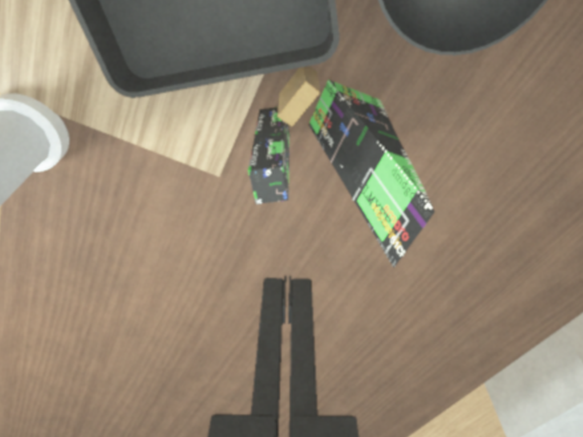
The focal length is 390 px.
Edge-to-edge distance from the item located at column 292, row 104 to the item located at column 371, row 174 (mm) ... 16 mm
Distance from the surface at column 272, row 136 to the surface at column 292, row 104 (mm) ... 36 mm
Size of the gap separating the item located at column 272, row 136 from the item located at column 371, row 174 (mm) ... 23 mm
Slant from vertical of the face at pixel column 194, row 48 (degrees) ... 90 deg
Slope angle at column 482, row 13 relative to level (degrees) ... 50 deg
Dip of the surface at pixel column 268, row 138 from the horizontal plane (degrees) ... 90 deg
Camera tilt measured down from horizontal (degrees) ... 52 deg
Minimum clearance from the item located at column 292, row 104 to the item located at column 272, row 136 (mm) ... 8 mm
